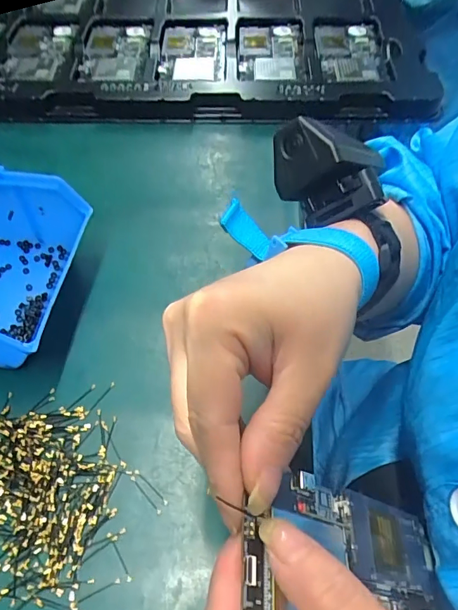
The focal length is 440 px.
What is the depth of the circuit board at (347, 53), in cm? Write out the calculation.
Edge pixels: (316, 53), (380, 53)
Actual size ≈ 7.0 cm
Size in pixels = 380 - 316 = 64 px
Distance from the camera = focal length × actual size / size in pixels = 440 × 7.0 / 64 = 48.1 cm
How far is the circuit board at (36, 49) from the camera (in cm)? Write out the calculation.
Edge pixels: (7, 48), (72, 48)
Actual size ≈ 7.0 cm
Size in pixels = 72 - 7 = 65 px
Distance from the camera = focal length × actual size / size in pixels = 440 × 7.0 / 65 = 47.4 cm
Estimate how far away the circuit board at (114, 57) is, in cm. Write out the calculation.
Edge pixels: (83, 53), (148, 53)
Actual size ≈ 7.0 cm
Size in pixels = 148 - 83 = 65 px
Distance from the camera = focal length × actual size / size in pixels = 440 × 7.0 / 65 = 47.4 cm
